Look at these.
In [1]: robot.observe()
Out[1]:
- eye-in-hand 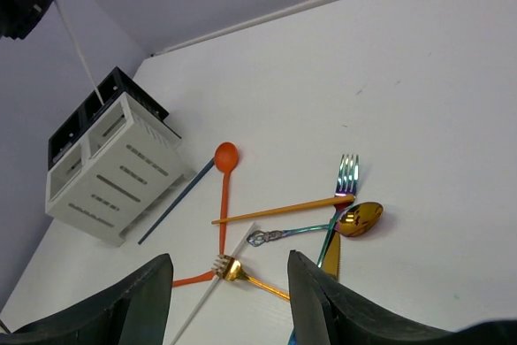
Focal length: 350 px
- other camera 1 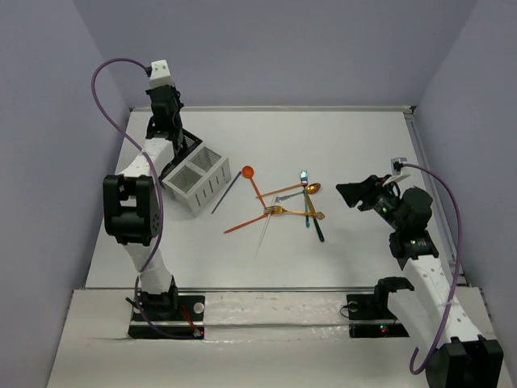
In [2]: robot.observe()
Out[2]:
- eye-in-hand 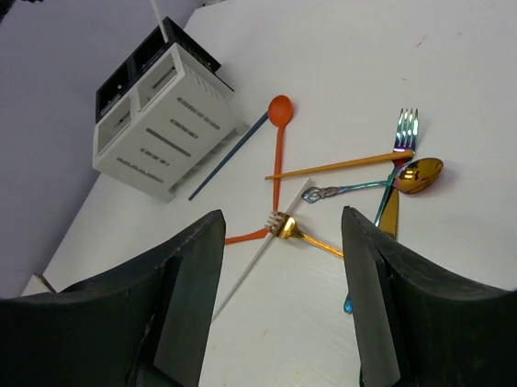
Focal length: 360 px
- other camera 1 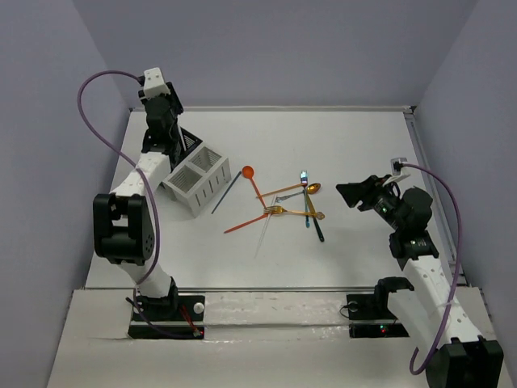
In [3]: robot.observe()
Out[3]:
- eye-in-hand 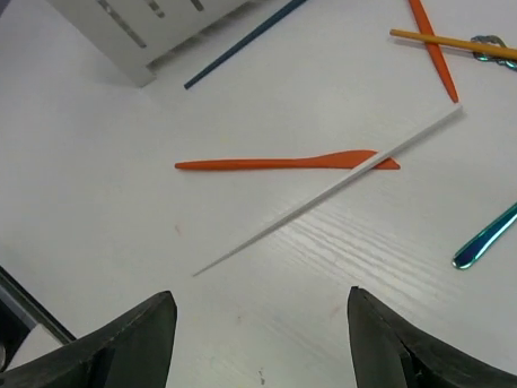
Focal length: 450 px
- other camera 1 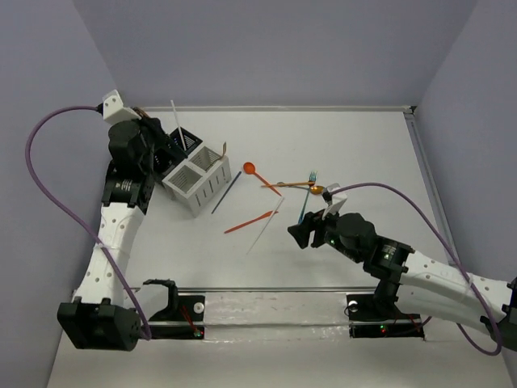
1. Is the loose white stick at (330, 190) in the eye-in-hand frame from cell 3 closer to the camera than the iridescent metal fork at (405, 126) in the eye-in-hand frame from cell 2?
yep
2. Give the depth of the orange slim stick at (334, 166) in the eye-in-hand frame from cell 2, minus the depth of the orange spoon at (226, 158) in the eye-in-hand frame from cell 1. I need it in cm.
-8.2 cm
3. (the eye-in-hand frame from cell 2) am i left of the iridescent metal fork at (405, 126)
yep
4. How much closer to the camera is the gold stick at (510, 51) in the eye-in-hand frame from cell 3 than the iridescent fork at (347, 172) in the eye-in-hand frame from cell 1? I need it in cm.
8.0 cm
